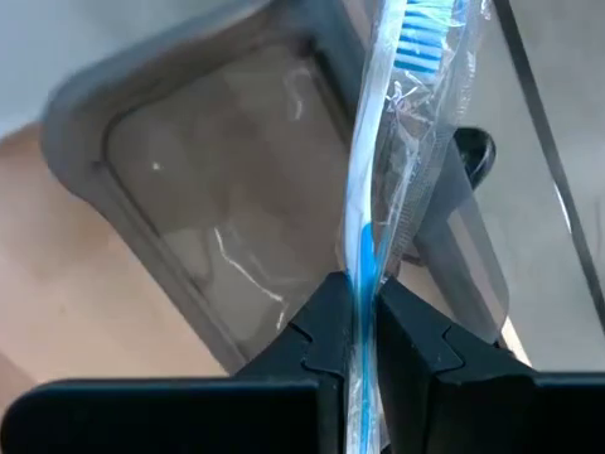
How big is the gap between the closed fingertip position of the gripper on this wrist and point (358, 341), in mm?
15

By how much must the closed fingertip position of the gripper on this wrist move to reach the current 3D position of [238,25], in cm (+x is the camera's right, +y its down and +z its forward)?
(-4.5, -10.4, 6.9)

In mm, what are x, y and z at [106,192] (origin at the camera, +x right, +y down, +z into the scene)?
(-93, -17, 202)

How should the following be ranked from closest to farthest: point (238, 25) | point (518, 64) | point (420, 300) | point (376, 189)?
point (420, 300) → point (376, 189) → point (238, 25) → point (518, 64)

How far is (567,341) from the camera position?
5.849 ft

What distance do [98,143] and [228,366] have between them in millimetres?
138

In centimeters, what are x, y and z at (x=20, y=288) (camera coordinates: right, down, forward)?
(-12.9, 2.8, 19.6)

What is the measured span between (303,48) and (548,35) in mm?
1708

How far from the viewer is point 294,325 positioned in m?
0.075

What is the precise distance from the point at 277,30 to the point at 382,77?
0.108 metres

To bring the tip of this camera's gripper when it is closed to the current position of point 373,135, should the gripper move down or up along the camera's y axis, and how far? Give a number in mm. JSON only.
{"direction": "up", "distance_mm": 43}

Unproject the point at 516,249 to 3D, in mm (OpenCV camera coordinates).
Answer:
(830, 86, 1542)

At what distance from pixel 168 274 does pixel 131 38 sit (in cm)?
11.5

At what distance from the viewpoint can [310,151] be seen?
0.235 metres

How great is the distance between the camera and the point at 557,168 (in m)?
1.611

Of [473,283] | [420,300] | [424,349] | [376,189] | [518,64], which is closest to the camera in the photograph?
[424,349]

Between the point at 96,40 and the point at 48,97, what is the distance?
0.033 metres

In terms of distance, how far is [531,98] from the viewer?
1484 millimetres

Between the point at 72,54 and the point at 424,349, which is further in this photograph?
the point at 72,54

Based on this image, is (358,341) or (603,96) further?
(603,96)

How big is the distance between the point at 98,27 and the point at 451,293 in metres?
0.251

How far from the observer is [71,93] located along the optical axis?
0.599 ft

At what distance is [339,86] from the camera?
0.725 ft

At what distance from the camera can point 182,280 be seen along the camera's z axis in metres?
0.223

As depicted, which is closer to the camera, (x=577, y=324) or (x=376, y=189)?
(x=376, y=189)

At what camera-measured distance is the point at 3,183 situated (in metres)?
0.187

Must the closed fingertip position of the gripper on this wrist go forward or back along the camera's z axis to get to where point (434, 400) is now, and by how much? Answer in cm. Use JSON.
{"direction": "back", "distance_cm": 5.0}
